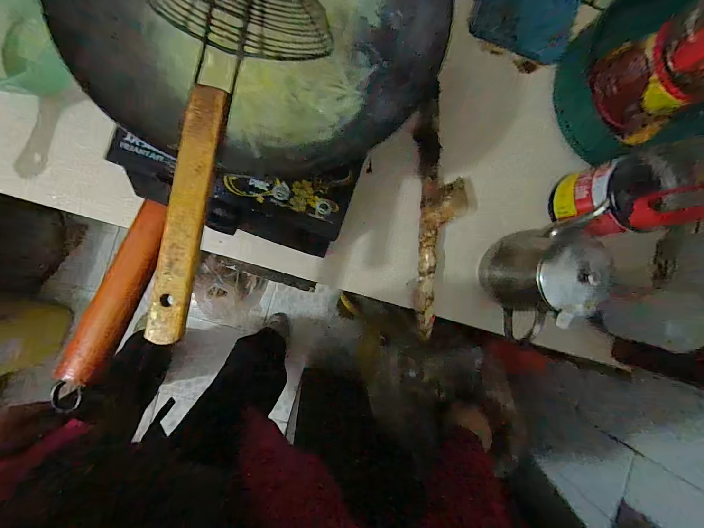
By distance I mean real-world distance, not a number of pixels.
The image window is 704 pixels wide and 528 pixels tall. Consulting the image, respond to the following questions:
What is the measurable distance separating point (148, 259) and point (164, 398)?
1.036m

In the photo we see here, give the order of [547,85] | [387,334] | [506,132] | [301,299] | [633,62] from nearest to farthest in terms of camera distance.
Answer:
[633,62]
[547,85]
[506,132]
[387,334]
[301,299]

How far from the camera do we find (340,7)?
0.351 metres

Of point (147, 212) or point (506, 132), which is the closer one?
point (147, 212)

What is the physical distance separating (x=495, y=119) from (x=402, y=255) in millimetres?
321

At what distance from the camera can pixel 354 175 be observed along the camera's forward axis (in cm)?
41.8

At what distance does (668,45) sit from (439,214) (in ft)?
1.118

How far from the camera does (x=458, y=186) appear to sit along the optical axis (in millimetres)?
504

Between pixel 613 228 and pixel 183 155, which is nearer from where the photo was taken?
pixel 183 155

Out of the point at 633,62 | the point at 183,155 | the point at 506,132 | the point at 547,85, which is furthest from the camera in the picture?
the point at 506,132

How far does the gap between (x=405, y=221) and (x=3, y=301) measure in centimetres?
118.9

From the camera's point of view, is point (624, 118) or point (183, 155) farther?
point (624, 118)

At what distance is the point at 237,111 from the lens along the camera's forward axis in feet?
1.079

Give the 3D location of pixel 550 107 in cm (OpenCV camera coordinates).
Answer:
(34.0, -26.8, 55.5)

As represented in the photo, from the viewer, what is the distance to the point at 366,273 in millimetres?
560

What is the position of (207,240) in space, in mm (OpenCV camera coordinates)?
(-217, -35, 488)

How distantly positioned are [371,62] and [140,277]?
31.1 cm

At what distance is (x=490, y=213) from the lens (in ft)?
2.170

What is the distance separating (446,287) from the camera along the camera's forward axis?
2.060 feet

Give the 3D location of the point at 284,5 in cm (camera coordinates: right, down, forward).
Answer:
(-5.7, -22.0, 27.6)

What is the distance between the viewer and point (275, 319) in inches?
47.68

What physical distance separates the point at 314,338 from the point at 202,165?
1.059m

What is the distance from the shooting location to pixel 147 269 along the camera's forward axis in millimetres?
261
